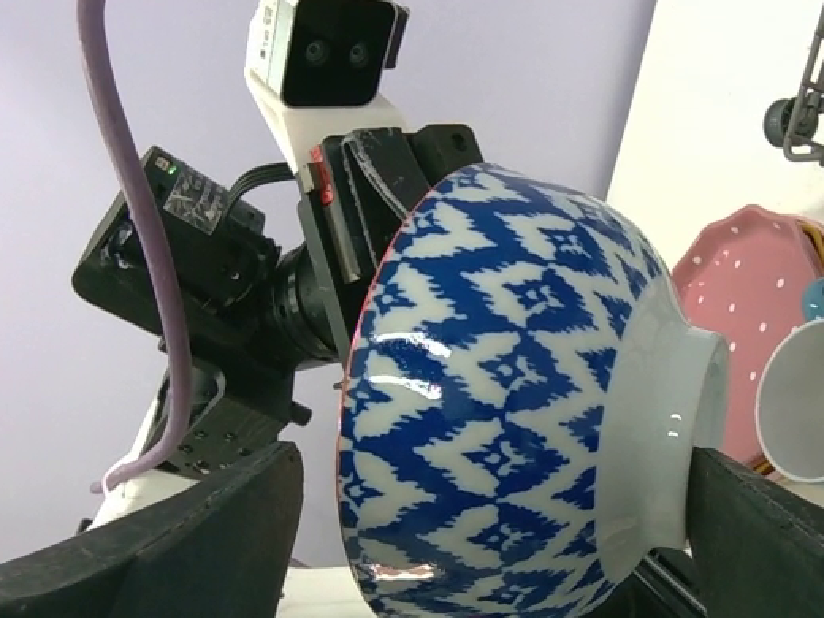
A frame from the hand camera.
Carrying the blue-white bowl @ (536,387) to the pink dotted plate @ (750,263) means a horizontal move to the right in the frame.
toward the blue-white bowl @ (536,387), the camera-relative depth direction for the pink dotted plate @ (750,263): closer
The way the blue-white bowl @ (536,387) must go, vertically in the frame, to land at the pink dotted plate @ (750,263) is up.
